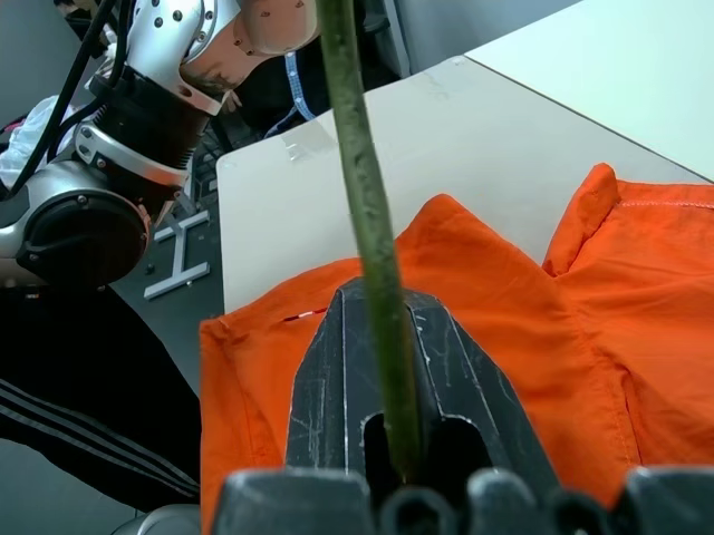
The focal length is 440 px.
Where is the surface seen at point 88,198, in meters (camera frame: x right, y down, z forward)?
(-0.148, -0.037, 0.245)

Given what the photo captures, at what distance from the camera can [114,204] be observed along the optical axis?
0.830 ft

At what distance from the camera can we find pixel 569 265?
0.274 metres

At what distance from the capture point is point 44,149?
0.253m

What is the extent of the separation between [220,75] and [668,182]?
32.0cm

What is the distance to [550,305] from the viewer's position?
249 millimetres

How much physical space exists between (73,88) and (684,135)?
0.437 metres

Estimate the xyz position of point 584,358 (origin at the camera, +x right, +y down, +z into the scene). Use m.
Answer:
(0.115, 0.047, 0.219)

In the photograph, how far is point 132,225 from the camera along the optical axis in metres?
0.263

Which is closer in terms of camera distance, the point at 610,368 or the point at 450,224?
the point at 610,368

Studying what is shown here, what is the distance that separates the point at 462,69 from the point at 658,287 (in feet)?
1.421

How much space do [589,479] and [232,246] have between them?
1.208 ft

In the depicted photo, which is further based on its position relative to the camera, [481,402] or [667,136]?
[667,136]

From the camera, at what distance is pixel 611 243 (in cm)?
27.8

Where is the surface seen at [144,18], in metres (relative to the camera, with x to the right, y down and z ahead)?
(-0.113, -0.134, 0.237)

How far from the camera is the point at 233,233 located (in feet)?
1.546

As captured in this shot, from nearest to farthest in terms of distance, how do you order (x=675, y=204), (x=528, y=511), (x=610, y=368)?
(x=528, y=511), (x=610, y=368), (x=675, y=204)

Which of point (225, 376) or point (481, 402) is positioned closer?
point (481, 402)

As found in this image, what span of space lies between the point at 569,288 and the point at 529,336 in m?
0.045

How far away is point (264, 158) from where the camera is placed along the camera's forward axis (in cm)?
56.9

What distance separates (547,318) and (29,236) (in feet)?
0.951

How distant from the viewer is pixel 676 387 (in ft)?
0.626

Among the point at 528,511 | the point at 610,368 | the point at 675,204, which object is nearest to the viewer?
the point at 528,511
